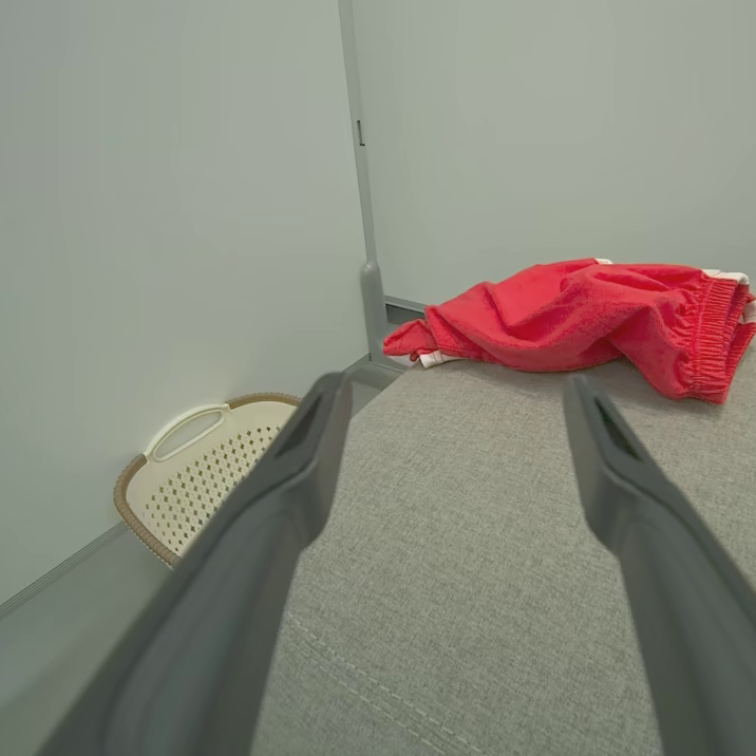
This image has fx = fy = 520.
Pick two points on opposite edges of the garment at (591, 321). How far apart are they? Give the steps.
Physical size ≈ 21.7 cm
Edge pixels: (446, 303), (750, 341)
Apparent size = √((750 − 446)² + (341 − 303)²) = 306 px
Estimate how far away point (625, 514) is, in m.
0.08
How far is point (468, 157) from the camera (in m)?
0.90
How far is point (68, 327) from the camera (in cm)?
49.5
